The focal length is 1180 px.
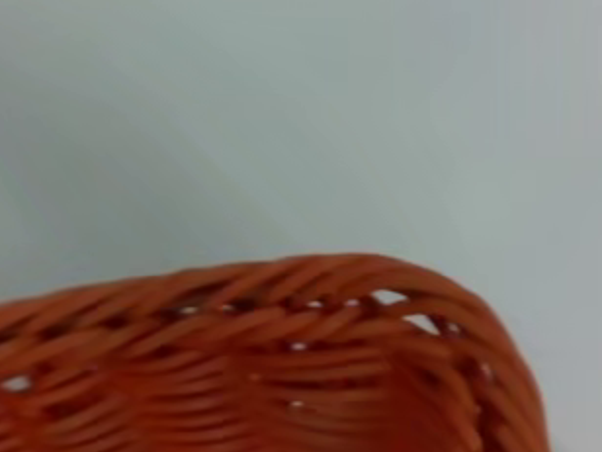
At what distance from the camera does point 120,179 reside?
36.6 cm

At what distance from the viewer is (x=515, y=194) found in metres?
0.395

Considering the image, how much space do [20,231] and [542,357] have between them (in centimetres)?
16.6

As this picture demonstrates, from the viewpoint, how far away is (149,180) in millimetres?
367

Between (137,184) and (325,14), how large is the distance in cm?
9.4

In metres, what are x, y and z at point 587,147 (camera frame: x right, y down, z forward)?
(0.096, -0.026, 0.406)

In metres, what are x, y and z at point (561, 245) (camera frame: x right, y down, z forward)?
(0.085, 0.006, 0.391)

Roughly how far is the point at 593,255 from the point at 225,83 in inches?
5.20

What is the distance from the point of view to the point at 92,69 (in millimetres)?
381

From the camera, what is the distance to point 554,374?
374 millimetres

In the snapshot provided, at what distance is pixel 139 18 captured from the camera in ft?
1.291

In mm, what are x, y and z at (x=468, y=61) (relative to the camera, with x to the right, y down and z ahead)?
(57, -56, 410)

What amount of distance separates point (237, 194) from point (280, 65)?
52 mm

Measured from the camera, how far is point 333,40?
40.4 cm

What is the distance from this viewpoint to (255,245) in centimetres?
36.4

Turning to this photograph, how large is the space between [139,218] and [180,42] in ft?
0.220

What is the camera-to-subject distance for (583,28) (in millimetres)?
424

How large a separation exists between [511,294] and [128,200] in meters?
0.125
